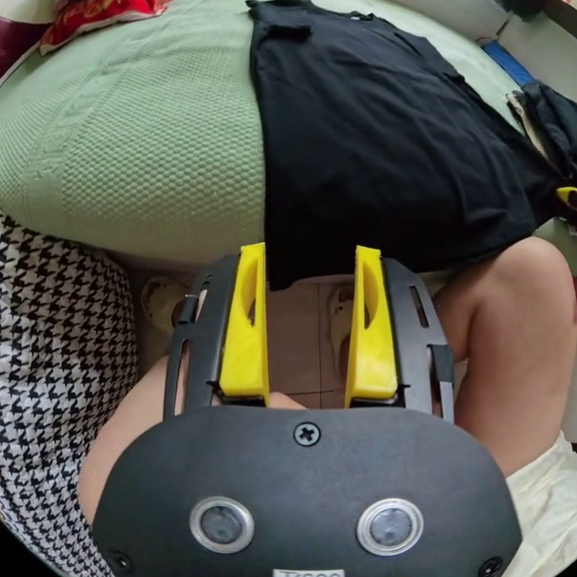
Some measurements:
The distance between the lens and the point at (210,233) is 20.7 cm.
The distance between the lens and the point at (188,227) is 20.1 cm.
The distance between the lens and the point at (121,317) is 41.0 cm.
